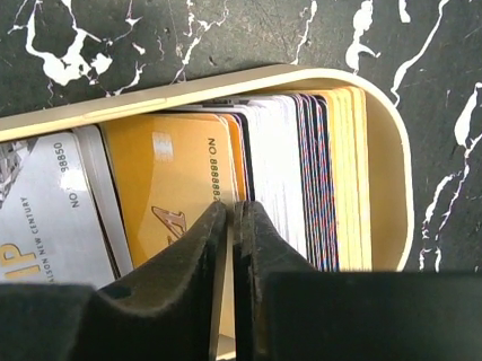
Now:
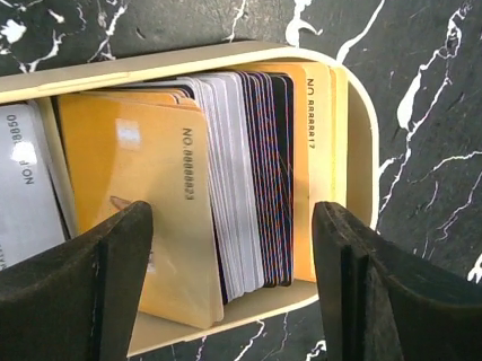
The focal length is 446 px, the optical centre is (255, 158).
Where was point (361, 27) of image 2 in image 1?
[418, 49]
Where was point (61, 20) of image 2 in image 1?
[143, 52]
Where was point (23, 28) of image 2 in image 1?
[109, 60]
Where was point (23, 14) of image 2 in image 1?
[110, 47]
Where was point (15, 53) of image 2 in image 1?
[102, 83]
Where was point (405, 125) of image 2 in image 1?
[463, 142]
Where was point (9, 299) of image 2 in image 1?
on the gripper
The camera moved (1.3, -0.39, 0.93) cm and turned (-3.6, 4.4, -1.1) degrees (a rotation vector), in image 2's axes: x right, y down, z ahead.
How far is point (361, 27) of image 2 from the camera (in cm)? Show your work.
Match in image 1: (418, 49)
Lens distortion: small
Corrected for the turn = (418, 49) rotated by (3.6, -4.4, 1.1) degrees = (385, 25)
Disparity in x = 385 - 361 = 24 px
Pixels from centre = 385 - 255 = 130 px
Depth = (focal length * move right - pixels from centre * move ahead) / disparity = (446 * 1.3 - 130 * 0.93) / 24 = (579.8 - 120.9) / 24 = 458.9 / 24 = 19.1 cm
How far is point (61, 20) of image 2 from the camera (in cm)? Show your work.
Match in image 1: (143, 52)
Lens distortion: small
Corrected for the turn = (143, 52) rotated by (3.6, -4.4, 1.1) degrees = (106, 17)
Disparity in x = 106 - 61 = 45 px
Pixels from centre = 106 - 255 = -149 px
Depth = (focal length * move right - pixels from centre * move ahead) / disparity = (446 * 1.3 - (-149) * 0.93) / 45 = (579.8 - (-138.57)) / 45 = 718.37 / 45 = 16.0 cm
